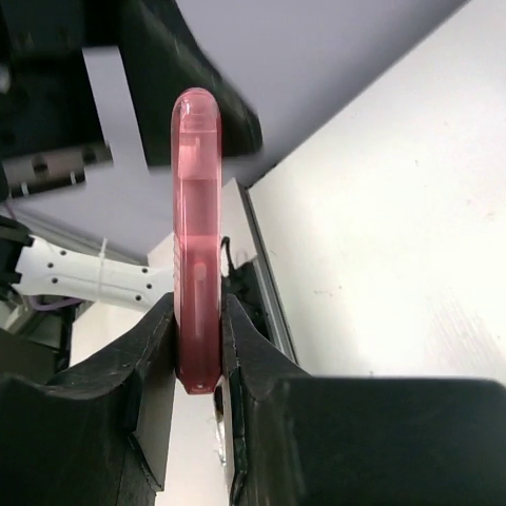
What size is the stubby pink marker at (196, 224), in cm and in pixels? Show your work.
True span ≈ 8.6 cm
Endpoints: (196, 89), (196, 393)
Span in pixels = 393 - 89 = 304 px
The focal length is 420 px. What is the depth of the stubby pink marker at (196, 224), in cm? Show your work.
Distance from the camera = focal length * true span / span in pixels = 420 * 8.6 / 304 = 11.9 cm
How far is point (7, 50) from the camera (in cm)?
15.5
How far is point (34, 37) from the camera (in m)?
0.150
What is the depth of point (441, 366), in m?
0.409
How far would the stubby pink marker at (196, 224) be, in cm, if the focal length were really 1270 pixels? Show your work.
Distance from the camera = focal length * true span / span in pixels = 1270 * 8.6 / 304 = 35.9 cm
